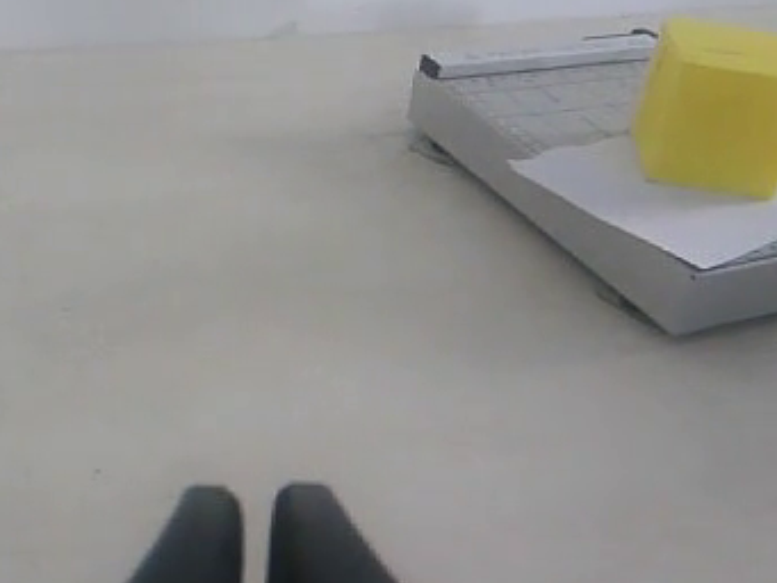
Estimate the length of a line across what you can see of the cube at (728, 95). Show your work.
Real size ≈ 8.1 cm
Endpoints: (711, 189), (741, 28)
Apparent size = √((741 − 711)² + (189 − 28)²) = 164 px
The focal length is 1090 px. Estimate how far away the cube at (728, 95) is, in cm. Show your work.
Depth = focal length × real size / apparent size = 1090 × 8.1 / 164 = 53.8 cm
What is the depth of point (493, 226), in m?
0.549
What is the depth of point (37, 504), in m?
0.365
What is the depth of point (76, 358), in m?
0.429
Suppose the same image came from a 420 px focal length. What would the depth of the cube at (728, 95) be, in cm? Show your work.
Depth = focal length × real size / apparent size = 420 × 8.1 / 164 = 20.7 cm
